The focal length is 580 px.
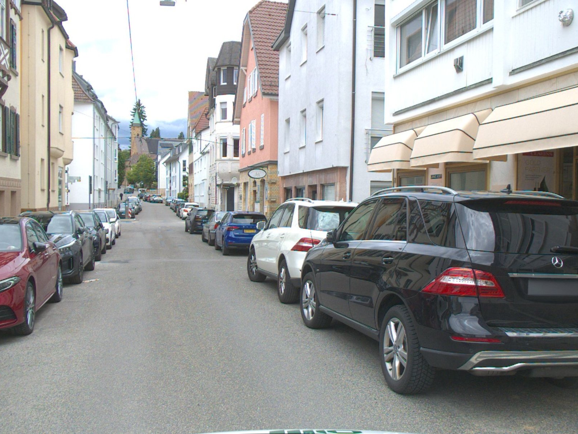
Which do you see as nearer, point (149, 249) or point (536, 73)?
point (536, 73)

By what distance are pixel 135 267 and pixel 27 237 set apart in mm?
7617

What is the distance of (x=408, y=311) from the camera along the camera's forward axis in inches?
198

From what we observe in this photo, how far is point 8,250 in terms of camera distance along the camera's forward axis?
890cm

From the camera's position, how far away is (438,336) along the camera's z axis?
4.48 m

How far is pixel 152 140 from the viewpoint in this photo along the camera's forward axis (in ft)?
147

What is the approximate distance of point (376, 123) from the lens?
787 inches

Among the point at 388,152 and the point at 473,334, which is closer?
the point at 473,334

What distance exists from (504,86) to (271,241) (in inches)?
195

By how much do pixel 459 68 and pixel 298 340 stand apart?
22.5ft

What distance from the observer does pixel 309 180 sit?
76.9 feet

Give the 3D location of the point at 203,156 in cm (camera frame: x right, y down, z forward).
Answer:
(-1061, -712, 7236)

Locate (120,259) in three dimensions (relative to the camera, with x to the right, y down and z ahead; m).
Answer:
(-5.23, 1.27, 18.06)

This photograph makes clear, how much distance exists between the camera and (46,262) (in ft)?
28.0

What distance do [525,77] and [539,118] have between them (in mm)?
1458

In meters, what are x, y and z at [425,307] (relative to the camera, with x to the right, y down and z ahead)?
(1.08, 0.68, 4.65)

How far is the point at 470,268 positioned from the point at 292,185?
21.8m

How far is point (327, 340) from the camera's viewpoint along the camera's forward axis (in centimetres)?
715

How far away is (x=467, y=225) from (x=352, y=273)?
210 centimetres

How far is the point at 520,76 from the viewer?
31.2 ft

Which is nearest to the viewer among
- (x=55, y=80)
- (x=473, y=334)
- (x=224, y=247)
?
(x=473, y=334)

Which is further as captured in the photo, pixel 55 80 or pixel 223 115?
pixel 223 115

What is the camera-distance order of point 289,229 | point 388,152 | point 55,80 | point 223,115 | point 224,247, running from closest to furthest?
point 289,229 → point 388,152 → point 224,247 → point 55,80 → point 223,115
